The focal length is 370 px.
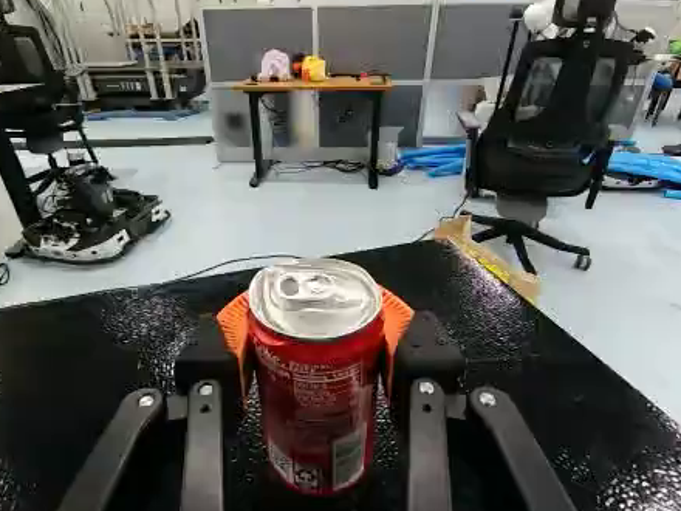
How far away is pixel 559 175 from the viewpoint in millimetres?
1612

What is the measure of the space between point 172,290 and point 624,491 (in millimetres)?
331

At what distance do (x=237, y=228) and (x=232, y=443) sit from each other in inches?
78.56

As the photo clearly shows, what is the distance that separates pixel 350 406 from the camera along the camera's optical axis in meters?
0.156

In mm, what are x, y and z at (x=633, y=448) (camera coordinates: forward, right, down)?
(216, 160, 105)

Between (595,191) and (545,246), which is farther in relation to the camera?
(545,246)

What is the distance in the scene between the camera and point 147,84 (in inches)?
181.40

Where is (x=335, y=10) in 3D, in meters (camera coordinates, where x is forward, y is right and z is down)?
(2.496, -0.038, -1.712)

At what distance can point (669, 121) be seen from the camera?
4.616 meters

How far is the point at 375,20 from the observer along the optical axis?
2.544m

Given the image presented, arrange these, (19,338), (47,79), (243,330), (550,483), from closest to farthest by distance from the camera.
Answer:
(550,483) → (243,330) → (19,338) → (47,79)

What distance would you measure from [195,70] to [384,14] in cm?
338.0

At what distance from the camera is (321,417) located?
6.07 inches

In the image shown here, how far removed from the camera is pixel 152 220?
202.5 centimetres

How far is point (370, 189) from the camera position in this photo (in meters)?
2.656

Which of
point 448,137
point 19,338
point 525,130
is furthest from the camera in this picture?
point 448,137

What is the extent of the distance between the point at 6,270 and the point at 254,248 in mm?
1188

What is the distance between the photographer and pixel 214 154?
132.21 inches

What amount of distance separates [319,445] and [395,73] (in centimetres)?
298.9

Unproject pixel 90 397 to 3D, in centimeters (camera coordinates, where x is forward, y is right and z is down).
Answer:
(22.9, -16.0, 9.1)

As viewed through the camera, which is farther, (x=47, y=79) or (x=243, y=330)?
(x=47, y=79)

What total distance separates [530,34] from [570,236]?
117.4cm

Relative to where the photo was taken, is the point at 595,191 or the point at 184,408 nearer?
the point at 184,408
